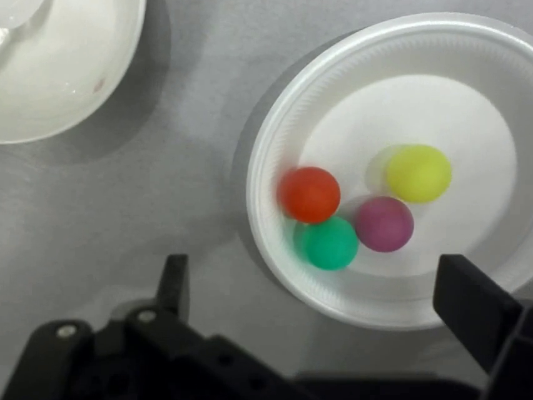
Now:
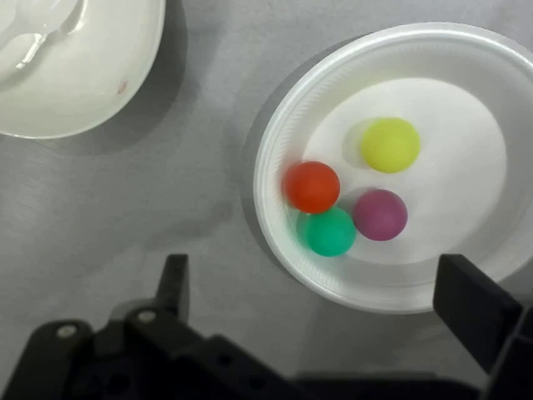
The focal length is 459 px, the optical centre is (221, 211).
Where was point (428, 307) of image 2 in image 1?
[435, 321]
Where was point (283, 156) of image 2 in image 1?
[279, 161]
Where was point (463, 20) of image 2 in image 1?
[469, 13]
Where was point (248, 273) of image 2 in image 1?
[241, 291]
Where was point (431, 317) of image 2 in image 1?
[438, 332]
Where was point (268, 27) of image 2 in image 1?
[259, 21]
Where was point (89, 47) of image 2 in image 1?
[62, 43]
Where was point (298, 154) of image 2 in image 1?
[295, 158]
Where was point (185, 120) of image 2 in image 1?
[170, 124]
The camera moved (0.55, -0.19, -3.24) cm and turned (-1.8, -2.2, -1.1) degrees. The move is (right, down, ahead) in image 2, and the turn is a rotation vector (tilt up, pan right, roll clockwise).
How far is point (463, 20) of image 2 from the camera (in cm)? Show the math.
Same point in image 1: (469, 13)
Lens distortion: small
With the camera's turn undone = (469, 13) rotated by (1.8, 2.2, 1.1) degrees = (500, -4)
Disparity in x = 500 - 463 = 37 px
Pixels from centre = 500 - 221 = 279 px
Depth = (focal length * move right - pixels from centre * move ahead) / disparity = (459 * 0.55 - 279 * (-3.24)) / 37 = (252.45 - (-903.96)) / 37 = 1156.41 / 37 = 31.3 cm
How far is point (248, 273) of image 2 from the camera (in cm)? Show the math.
Same point in image 1: (241, 291)
Lens distortion: small
With the camera's turn undone = (241, 291) rotated by (1.8, 2.2, 1.1) degrees = (257, 277)
Disparity in x = 257 - 248 = 9 px, too small to triangulate
Depth ≈ 41.4 cm
